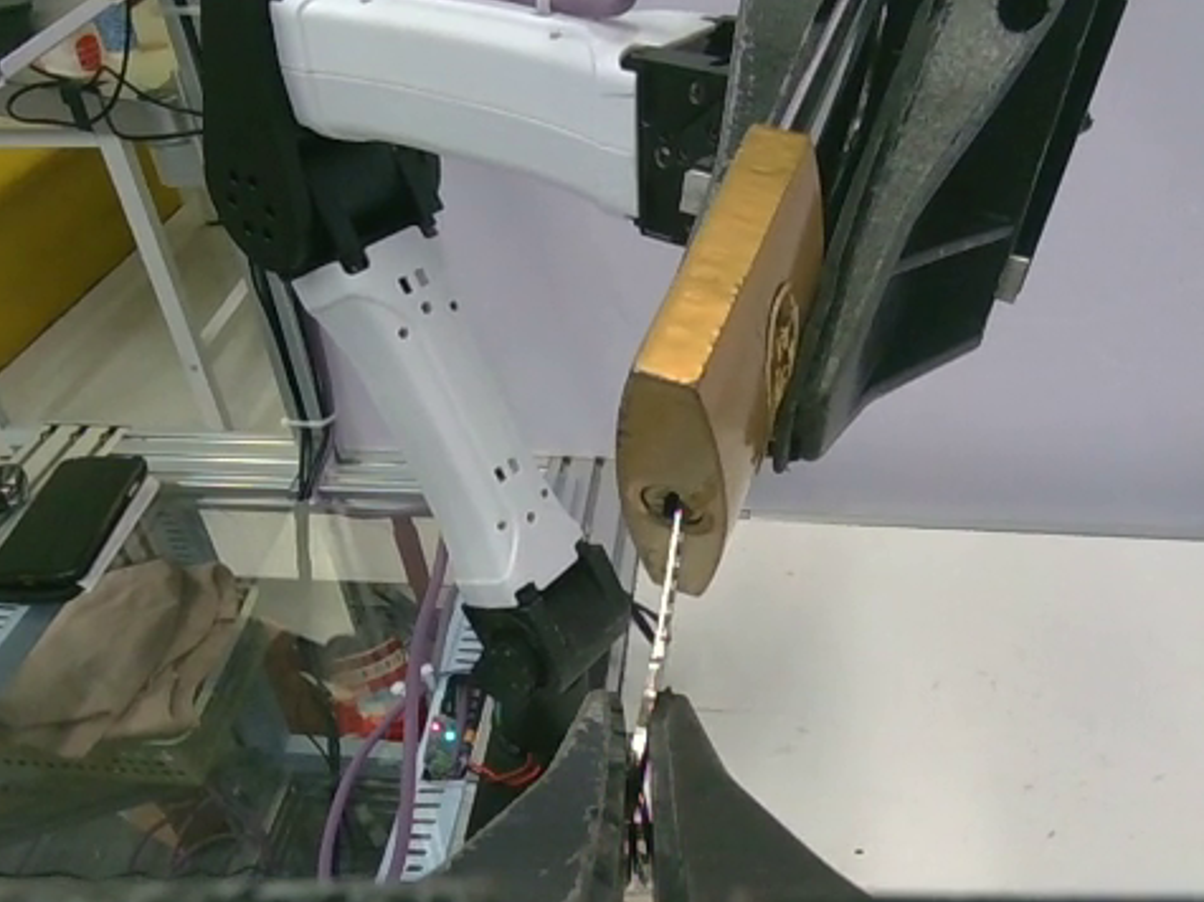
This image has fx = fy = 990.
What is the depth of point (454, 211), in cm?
74.0
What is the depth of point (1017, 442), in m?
0.843
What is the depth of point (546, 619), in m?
0.544
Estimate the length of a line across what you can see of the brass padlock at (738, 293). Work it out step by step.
Physical size ≈ 6.5 cm
Endpoints: (645, 566), (794, 132)
Size in the image = √((794 - 645)² + (566 - 132)²) = 459 px
